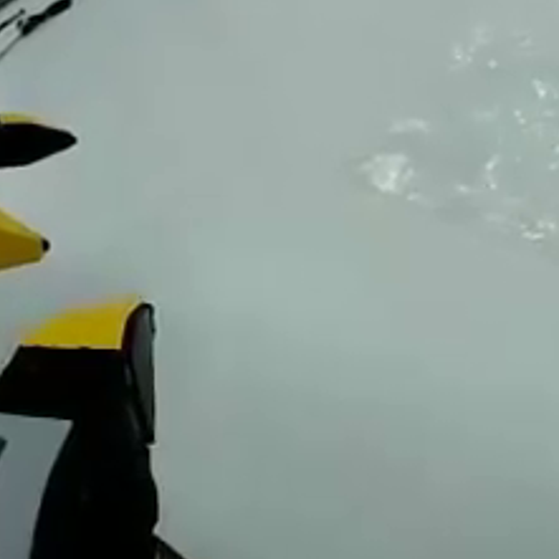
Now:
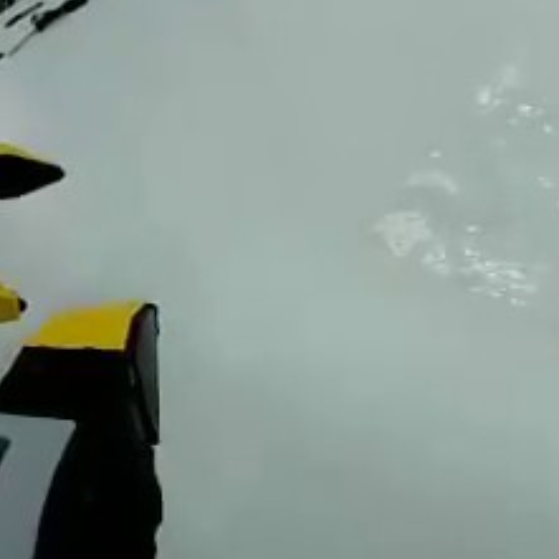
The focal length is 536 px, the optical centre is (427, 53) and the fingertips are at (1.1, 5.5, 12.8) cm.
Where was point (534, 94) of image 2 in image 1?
[503, 51]
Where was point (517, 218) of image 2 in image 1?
[492, 158]
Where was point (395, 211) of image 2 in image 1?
[379, 154]
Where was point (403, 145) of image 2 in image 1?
[383, 101]
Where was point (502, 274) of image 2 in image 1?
[480, 206]
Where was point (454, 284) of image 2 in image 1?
[436, 218]
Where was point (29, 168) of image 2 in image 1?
[42, 134]
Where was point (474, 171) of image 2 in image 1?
[449, 118]
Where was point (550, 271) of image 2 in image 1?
[525, 204]
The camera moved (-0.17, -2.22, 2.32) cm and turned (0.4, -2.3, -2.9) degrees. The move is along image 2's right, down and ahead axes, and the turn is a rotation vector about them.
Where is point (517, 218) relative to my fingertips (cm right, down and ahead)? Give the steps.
Same point in image 1: (492, 158)
Lens distortion: too large to triangulate
Depth ≈ 26.9 cm
Right of the camera ≈ 4.7 cm
Down from the camera ≈ 8.7 cm
Offset = (right, down, depth) - fingertips = (4.7, 8.7, 26.9) - (1.1, 5.5, 12.8) = (3.6, 3.2, 14.1) cm
If I closed now, would that point be between the fingertips? no
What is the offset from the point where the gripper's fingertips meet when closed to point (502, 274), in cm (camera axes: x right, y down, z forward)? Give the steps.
Same point in image 1: (480, 206)
Lens distortion: too large to triangulate
Depth ≈ 23.9 cm
Right of the camera ≈ 3.6 cm
Down from the camera ≈ 10.6 cm
Offset = (right, down, depth) - fingertips = (3.6, 10.6, 23.9) - (1.1, 5.5, 12.8) = (2.5, 5.1, 11.1) cm
If I closed now, would that point be between the fingertips? no
